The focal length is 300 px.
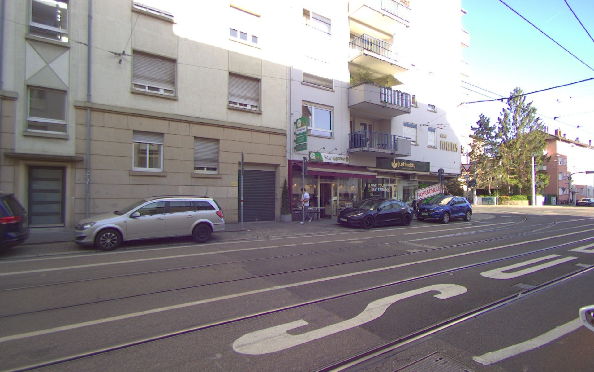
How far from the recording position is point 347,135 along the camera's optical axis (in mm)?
21510

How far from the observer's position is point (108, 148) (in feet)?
39.8

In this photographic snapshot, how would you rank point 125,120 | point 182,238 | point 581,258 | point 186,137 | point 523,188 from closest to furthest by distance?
point 581,258 → point 182,238 → point 125,120 → point 186,137 → point 523,188

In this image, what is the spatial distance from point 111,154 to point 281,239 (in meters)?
7.70

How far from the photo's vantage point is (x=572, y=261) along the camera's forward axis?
6.75m

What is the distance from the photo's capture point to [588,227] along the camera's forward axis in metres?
13.3

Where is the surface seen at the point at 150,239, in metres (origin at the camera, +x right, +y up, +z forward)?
(-4.92, -1.63, 10.09)

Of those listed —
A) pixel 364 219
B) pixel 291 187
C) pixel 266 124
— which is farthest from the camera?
pixel 291 187

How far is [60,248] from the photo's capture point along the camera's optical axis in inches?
336

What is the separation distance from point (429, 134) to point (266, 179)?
48.4 ft

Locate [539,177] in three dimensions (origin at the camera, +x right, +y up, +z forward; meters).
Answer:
(40.95, 1.78, 52.01)

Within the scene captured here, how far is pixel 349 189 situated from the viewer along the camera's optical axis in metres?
20.3

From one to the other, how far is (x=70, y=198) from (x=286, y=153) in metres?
9.72

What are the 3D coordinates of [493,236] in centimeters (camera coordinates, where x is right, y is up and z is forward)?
(679, -162, 1066)

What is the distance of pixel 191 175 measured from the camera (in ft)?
45.6

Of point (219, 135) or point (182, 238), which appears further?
point (219, 135)

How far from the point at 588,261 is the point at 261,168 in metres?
13.0

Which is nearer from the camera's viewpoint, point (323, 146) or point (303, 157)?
point (303, 157)

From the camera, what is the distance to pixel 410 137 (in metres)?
22.9

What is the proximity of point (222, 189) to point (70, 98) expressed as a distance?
6.70m

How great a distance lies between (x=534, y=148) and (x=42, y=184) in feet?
212

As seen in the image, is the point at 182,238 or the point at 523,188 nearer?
the point at 182,238

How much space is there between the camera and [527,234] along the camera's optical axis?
1098 cm
